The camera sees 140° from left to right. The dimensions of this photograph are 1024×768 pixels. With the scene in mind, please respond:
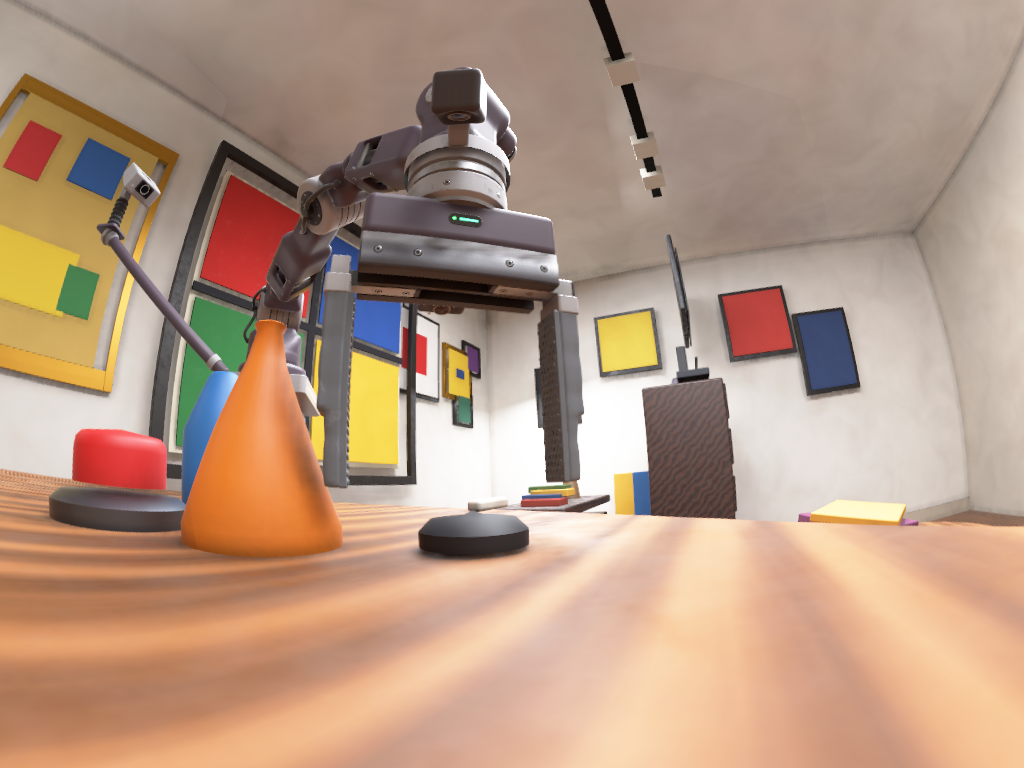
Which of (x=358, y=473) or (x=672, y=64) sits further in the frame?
(x=358, y=473)

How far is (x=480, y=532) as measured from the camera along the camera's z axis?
0.588 feet

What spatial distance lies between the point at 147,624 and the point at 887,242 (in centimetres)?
476.6

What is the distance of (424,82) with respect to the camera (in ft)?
5.570

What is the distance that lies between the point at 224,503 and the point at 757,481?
367.1 centimetres

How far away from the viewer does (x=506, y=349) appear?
424.3 cm

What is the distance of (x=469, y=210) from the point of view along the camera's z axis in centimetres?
22.1

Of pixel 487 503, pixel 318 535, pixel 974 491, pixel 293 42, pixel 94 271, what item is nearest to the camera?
pixel 318 535

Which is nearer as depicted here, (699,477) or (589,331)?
(699,477)

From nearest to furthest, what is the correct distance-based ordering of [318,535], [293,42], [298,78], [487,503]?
[318,535]
[487,503]
[293,42]
[298,78]

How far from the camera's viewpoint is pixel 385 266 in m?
0.199

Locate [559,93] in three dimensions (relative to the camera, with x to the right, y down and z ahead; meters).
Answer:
(0.247, -1.511, 1.818)

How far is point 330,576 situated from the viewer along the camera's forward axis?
131 millimetres

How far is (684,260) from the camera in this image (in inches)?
142.42

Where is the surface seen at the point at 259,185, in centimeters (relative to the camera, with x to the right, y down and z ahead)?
(-144.4, -113.5, 191.8)

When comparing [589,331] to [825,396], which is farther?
[589,331]

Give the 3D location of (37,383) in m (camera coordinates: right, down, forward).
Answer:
(-1.759, -0.002, 0.833)

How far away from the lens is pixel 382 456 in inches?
102.13

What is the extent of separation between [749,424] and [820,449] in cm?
68.9

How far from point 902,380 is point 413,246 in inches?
164.44

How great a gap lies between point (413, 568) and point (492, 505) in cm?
7.1

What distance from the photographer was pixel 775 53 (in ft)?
4.434

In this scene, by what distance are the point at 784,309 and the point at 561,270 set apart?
2081 millimetres
